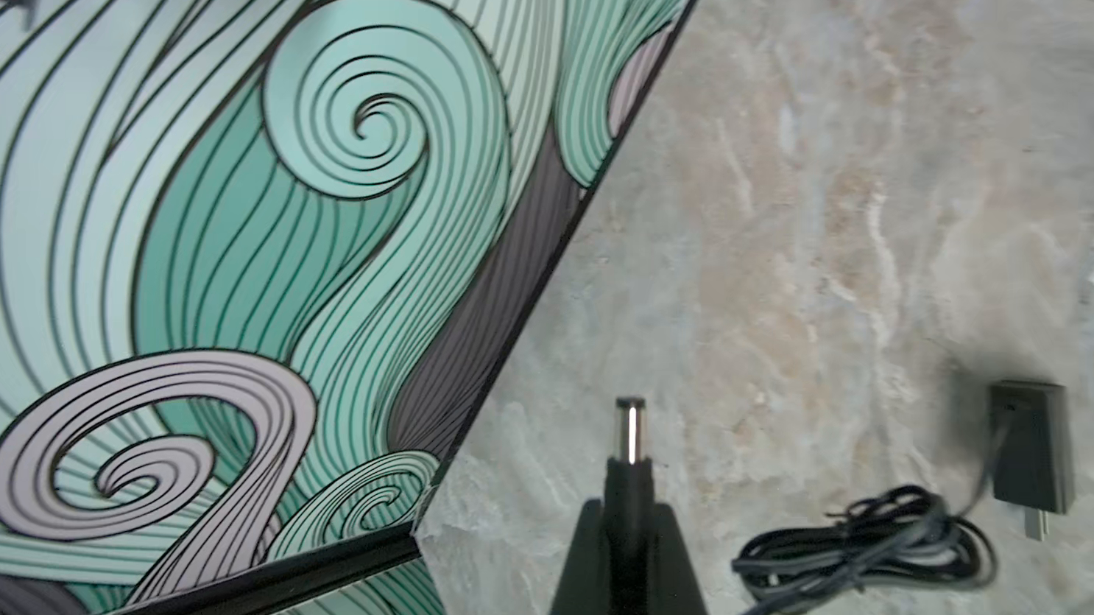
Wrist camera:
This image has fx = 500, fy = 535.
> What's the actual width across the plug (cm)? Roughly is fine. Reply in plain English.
I'd put it at 3 cm.
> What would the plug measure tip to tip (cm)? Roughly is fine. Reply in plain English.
About 8 cm.
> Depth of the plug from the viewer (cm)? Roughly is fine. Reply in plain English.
I'd say 23 cm.
